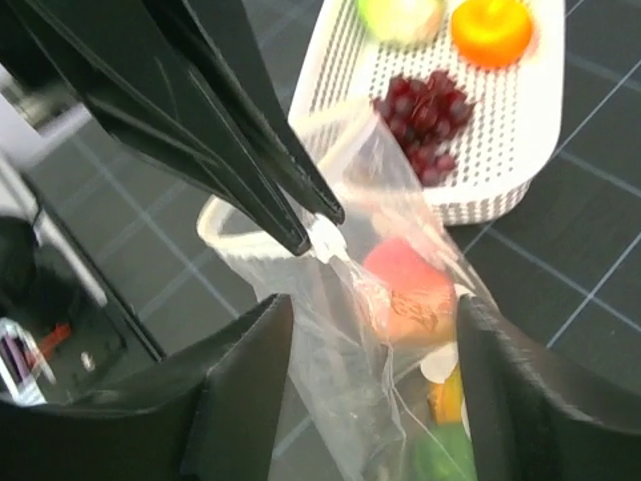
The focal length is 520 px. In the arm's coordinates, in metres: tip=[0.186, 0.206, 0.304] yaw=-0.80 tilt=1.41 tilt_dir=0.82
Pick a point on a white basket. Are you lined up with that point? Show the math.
White basket: pixel (520, 125)
Spot straight below the gripper: (391, 337)
Gap right in the picture ≈ 0.074 m
Gap up in the picture ≈ 0.309 m
Picture right, in the arm's axes = (cos(yaw), sin(yaw)) = (cos(-0.80), sin(-0.80)) = (0.697, -0.717)
Picture up, in the arm's axes = (-sin(yaw), cos(yaw)) = (0.717, 0.697)
Move = gap right * picture right + gap up * picture up = 0.074 * (0.697, -0.717) + 0.309 * (0.717, 0.697) = (0.273, 0.162) m
New position = tip + move = (0.186, 0.206) + (0.273, 0.162) = (0.459, 0.368) m
Distance to move = sqrt(0.273^2 + 0.162^2) = 0.317 m
Lined up (within 0.02 m)? 0.317 >= 0.02, so no
